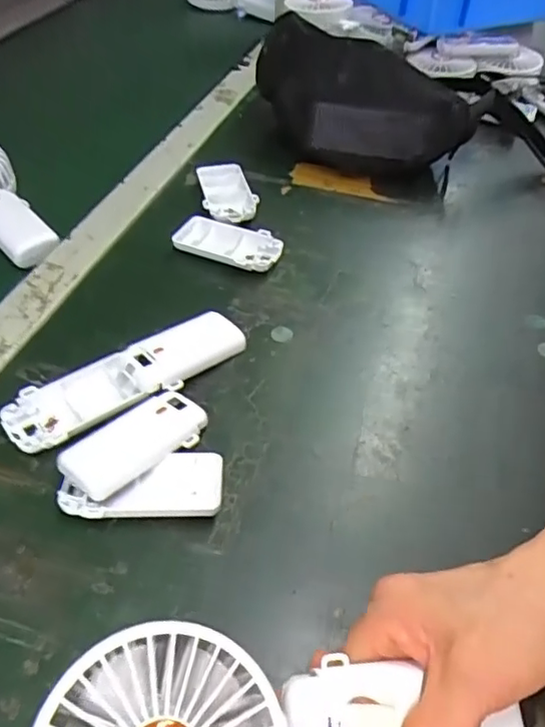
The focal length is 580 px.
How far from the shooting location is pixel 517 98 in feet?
2.457

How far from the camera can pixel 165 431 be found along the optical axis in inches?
14.93

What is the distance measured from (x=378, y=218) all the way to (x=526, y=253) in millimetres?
144

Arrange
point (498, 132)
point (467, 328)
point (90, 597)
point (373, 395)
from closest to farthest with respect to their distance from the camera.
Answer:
point (90, 597)
point (373, 395)
point (467, 328)
point (498, 132)

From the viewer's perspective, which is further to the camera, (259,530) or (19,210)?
(19,210)

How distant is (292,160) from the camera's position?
65.6cm

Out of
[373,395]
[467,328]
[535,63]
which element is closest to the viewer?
[373,395]

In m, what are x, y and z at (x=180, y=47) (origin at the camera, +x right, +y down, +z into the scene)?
(-0.194, -0.669, 1.235)

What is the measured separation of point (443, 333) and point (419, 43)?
1.635 ft

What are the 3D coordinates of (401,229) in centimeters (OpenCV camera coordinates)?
(12.6, -13.1, 57.1)

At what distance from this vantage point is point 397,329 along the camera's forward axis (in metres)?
0.476

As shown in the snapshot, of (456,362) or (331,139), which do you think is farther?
(331,139)

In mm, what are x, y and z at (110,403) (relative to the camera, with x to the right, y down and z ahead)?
(-112, 27, 405)

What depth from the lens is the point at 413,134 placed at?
0.590 metres

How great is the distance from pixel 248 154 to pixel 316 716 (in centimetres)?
61.5

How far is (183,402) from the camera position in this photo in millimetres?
399

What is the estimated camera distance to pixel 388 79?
59.7 centimetres

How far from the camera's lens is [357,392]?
16.81 inches

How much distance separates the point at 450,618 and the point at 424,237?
409 mm

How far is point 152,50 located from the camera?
1.266 m

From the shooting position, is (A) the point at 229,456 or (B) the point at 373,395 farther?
(B) the point at 373,395

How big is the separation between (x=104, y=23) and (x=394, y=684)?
139.3cm

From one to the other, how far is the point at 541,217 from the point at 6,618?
57.1 cm
